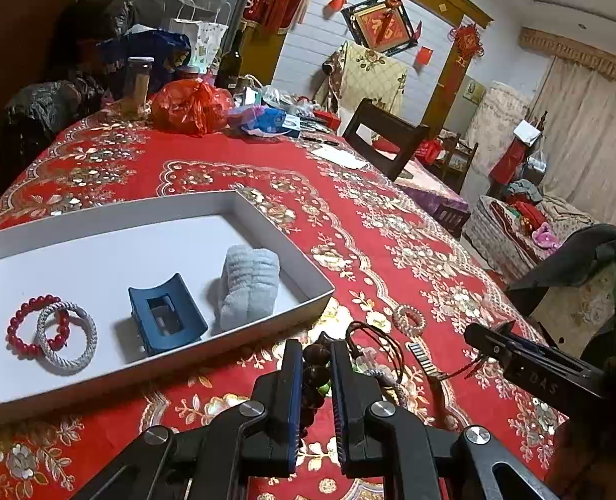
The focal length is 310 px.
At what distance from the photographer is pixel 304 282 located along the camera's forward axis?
0.326 meters

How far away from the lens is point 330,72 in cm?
258.8

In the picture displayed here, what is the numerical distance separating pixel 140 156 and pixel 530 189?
341.9cm

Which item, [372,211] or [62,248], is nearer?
[62,248]

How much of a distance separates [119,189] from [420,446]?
1.574 ft

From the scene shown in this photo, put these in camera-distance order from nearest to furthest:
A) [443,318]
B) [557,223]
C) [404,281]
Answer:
[443,318] < [404,281] < [557,223]

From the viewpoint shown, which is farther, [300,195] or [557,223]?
[557,223]

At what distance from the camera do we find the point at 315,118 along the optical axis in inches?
45.68

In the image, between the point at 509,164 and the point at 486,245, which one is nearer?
the point at 486,245

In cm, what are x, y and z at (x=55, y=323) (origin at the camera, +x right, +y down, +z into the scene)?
(-21.8, 5.6, 19.5)

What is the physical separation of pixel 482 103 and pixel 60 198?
4131mm

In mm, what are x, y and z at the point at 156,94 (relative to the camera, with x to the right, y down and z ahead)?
(-422, -446, 716)

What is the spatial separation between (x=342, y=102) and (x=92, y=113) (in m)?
2.449

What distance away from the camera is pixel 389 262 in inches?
17.34

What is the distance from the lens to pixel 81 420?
0.147m

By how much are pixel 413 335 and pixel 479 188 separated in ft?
11.863

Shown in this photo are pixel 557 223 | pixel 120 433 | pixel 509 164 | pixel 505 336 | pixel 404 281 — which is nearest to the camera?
pixel 120 433

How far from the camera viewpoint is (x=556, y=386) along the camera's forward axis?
12.3 centimetres

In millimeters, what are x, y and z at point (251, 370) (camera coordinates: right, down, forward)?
(-46, 96, 234)

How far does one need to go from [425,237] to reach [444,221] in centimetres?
143.4

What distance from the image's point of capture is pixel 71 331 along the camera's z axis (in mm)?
196

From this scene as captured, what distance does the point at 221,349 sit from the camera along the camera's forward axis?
22.7 cm

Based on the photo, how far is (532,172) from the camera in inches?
107.09
